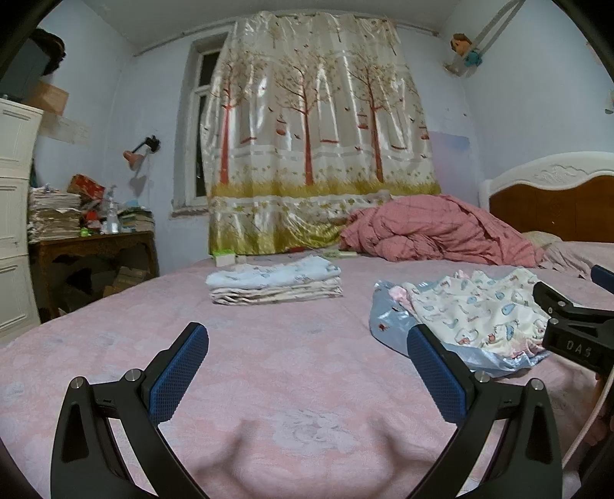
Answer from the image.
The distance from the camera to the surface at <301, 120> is 133.7 cm.
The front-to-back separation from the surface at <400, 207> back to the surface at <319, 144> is 24.0 cm.
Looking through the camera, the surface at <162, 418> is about 5.6 cm away.
